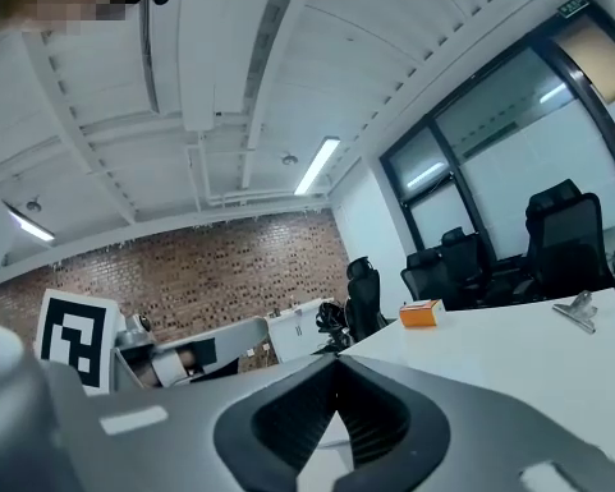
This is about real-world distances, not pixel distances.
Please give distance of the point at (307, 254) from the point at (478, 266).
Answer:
8.3 feet.
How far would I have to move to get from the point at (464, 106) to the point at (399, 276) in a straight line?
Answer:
7.6 feet.
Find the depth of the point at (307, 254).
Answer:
10.9 feet.
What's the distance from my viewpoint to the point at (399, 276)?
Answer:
8.1 feet.
